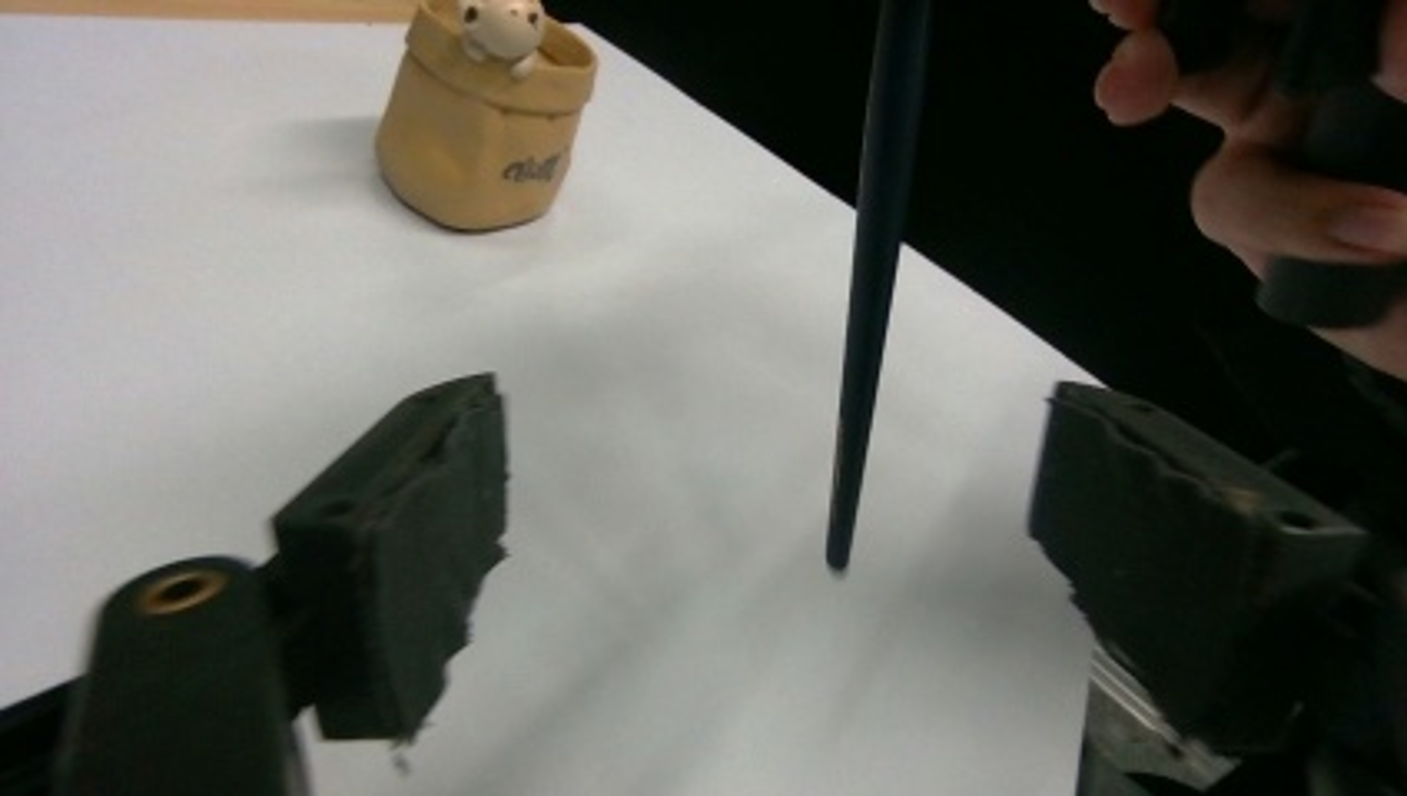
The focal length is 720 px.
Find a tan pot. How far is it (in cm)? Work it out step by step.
Position in the image: (476, 134)
Edges: (393, 92), (571, 144)
Span in pixels = √((571 - 393)² + (144 - 92)²) = 185 px
Actual span ≈ 7.5 cm
Distance = focal length × actual span / span in pixels = 720 × 7.5 / 185 = 29.2 cm
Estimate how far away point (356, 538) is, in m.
0.063
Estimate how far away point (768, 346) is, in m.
0.352
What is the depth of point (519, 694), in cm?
18.5
